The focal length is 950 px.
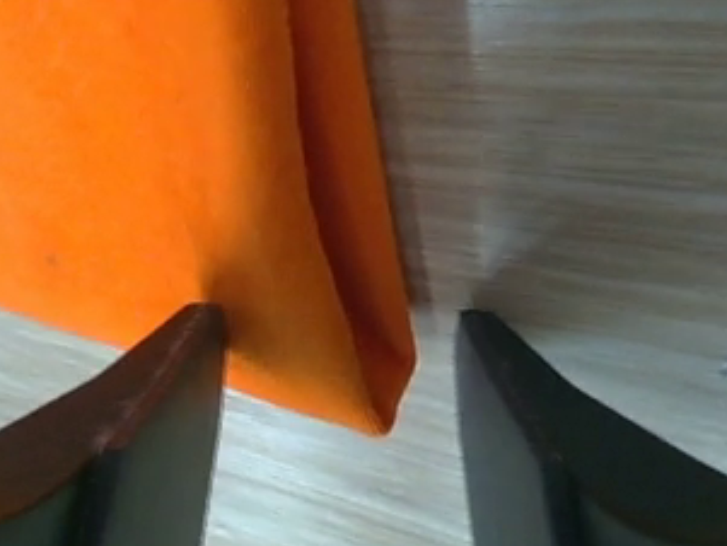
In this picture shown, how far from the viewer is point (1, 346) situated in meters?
0.243

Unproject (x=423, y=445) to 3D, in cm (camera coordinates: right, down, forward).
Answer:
(1.1, 3.2, 17.7)

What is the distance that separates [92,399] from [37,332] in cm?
13.8

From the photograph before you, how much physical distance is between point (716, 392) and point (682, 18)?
5.6 cm

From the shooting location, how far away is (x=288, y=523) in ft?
0.712

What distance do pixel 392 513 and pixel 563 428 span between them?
10.6cm

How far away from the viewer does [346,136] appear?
0.436 ft

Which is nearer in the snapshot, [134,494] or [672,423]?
[134,494]

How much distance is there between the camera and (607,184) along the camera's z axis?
0.126 m

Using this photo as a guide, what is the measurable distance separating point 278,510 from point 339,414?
75 millimetres

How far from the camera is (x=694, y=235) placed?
12.3 cm

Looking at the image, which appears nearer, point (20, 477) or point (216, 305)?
point (20, 477)

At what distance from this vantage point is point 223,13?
117mm

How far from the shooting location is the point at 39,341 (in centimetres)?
23.0

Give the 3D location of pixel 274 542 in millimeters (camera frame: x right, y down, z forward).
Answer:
(-21, 63, 225)

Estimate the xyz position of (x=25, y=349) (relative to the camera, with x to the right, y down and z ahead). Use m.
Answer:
(-0.085, 0.019, 0.237)

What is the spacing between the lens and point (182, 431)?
0.372 ft

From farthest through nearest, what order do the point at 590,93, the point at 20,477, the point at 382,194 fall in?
1. the point at 382,194
2. the point at 590,93
3. the point at 20,477

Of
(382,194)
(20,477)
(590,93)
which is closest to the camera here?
(20,477)

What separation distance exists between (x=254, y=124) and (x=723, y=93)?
5.8cm

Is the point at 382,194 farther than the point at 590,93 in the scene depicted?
Yes

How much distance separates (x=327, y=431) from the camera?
0.189 metres

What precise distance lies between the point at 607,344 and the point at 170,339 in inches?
2.50
